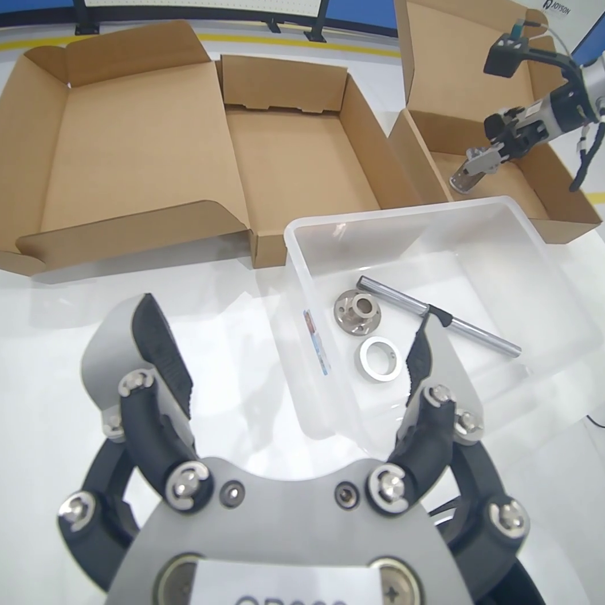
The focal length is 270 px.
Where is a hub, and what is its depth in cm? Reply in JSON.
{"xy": [357, 311], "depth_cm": 30.4}
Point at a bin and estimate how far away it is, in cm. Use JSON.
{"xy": [488, 207], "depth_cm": 31.7}
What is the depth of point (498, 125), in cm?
35.0
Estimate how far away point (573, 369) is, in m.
0.35
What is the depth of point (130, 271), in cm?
29.9
